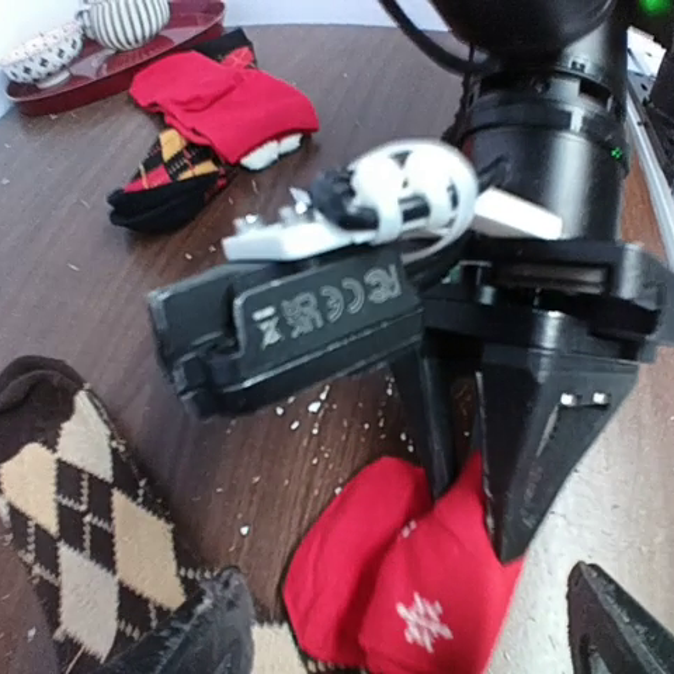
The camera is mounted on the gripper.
Query: Ignoring left-right and up-down, how far ahead of the fingers along the tool axis is the argyle sock seen at (103, 555)?
A) 6.6 cm
B) 3.8 cm
Result: B
Query: What is the lateral distance, with direction, from the gripper tips to the red sock seen at (443, 590) (cm)?
Result: Right by 1.0 cm
Query: State the lateral offset of the argyle sock seen at (103, 555) with respect to the gripper tips.
A) right by 12.4 cm
B) left by 12.4 cm
Result: B
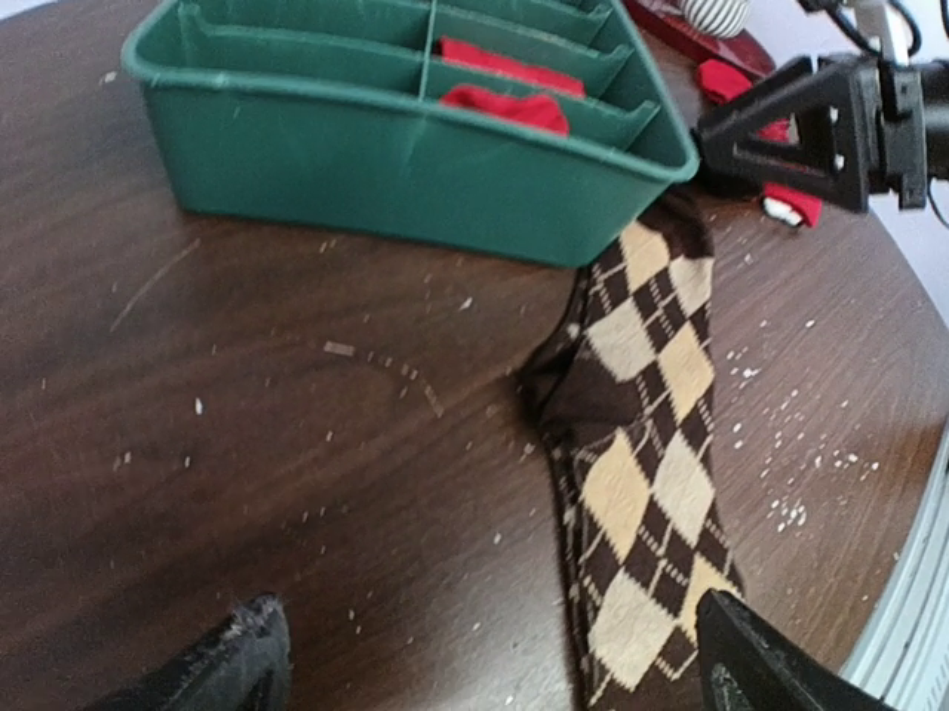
Query: Ignoring left-right and up-down, how far ahead of the fingers along the tool axis is the brown argyle sock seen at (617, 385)?
A) 12.7 cm
B) 7.0 cm
Result: A
Query: What is the lateral distance, with direction, from the gripper tips to the brown argyle sock?
A) right by 5.3 cm
B) left by 5.3 cm
Result: A
Query: State the lateral offset of the green divided tray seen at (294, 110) with respect to the gripper tips.
A) left by 6.8 cm
B) right by 6.8 cm
Result: A
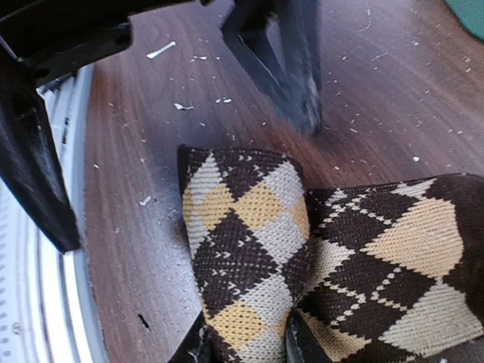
Query: What is the lateral distance, with direction, from the gripper tips to the brown argyle sock roll seen at (397, 249)?
A) right by 5.5 cm
B) left by 5.5 cm
Result: A
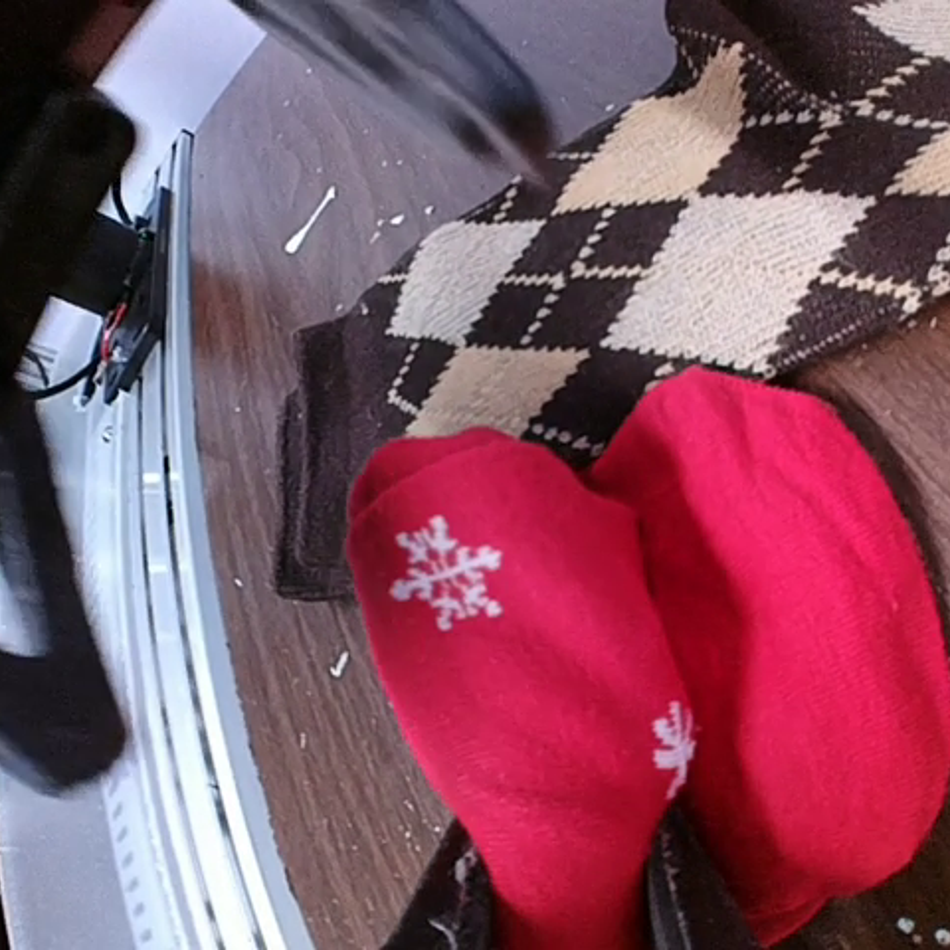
Query: What is the lateral distance, with direction, from the gripper tips to the red sock seen at (527, 667) (cm)?
Result: Left by 0.5 cm
